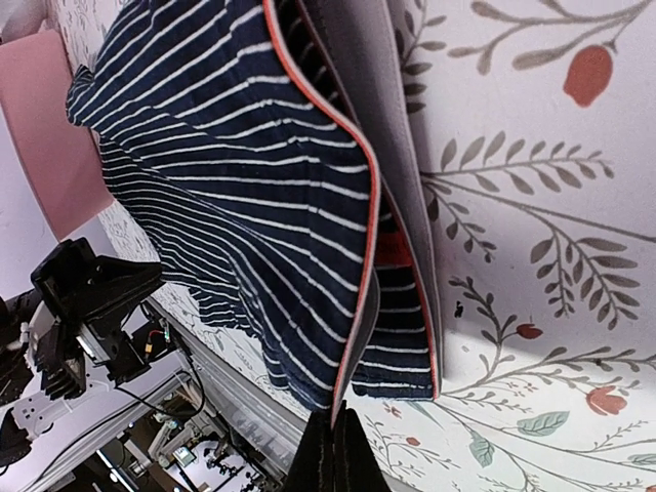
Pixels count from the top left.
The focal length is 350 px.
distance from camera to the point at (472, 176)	6.8 cm
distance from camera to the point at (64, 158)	28.3 cm
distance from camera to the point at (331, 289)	8.5 cm
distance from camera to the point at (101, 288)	23.0 cm
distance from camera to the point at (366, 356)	11.0 cm
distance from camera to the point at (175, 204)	18.1 cm
